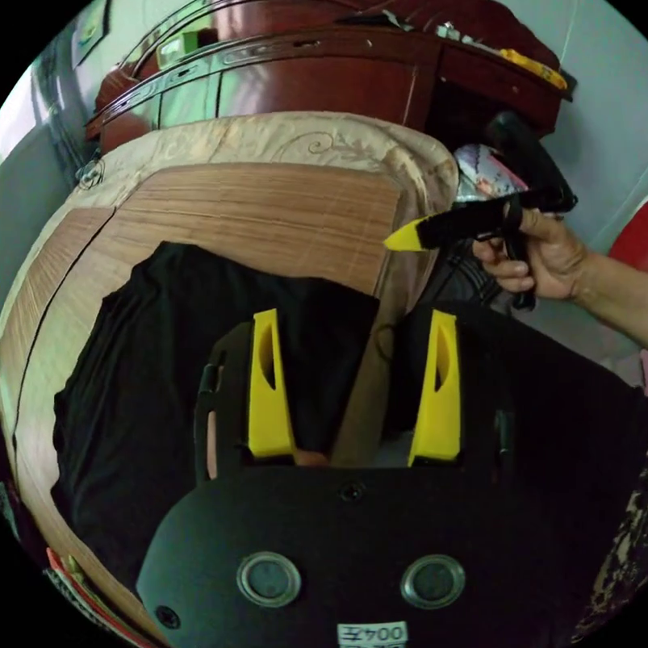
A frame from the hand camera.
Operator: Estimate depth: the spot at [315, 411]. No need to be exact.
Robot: Around 207mm.
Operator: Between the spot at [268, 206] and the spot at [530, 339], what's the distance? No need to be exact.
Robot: Around 425mm.
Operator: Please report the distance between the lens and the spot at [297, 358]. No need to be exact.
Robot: About 226mm from the camera.
